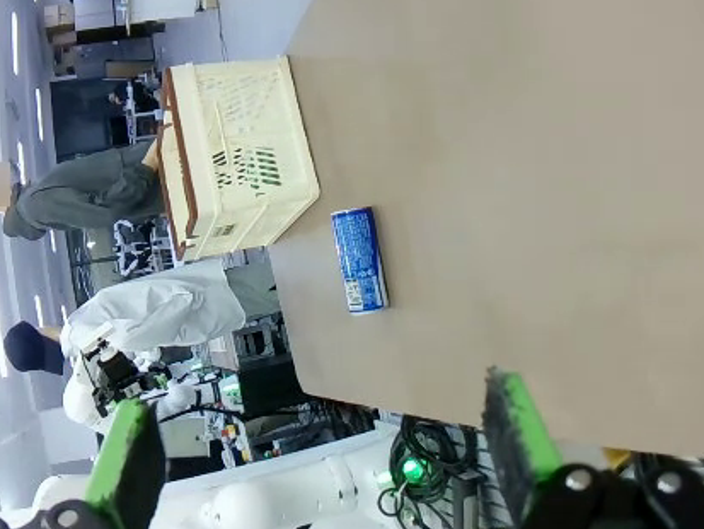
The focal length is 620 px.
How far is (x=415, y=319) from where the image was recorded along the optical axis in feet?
2.387

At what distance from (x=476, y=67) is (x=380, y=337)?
42.2 centimetres

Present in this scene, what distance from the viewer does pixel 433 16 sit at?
56.1 cm

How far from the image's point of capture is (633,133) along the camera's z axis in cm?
37.0

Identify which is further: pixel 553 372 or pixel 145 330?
pixel 145 330

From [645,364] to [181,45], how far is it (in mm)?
5769

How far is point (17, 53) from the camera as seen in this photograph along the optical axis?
190.41 inches

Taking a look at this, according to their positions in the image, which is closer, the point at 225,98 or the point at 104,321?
the point at 225,98

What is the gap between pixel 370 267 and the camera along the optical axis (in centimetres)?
76.6

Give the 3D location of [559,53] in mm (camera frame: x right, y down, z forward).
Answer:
(156, -155, 417)

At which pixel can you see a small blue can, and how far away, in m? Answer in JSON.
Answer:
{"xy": [358, 260], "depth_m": 0.778}

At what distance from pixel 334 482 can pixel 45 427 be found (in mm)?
5264

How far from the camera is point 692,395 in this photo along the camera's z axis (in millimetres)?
356

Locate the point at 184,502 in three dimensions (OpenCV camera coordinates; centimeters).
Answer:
(-53.3, 77.5, 182.2)

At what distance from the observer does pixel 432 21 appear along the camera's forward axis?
1.844 feet

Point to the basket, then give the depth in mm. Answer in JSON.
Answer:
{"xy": [239, 151], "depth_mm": 911}

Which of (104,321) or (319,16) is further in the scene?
(104,321)

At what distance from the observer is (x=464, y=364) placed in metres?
0.632

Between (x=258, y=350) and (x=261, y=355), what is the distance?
2.29 inches
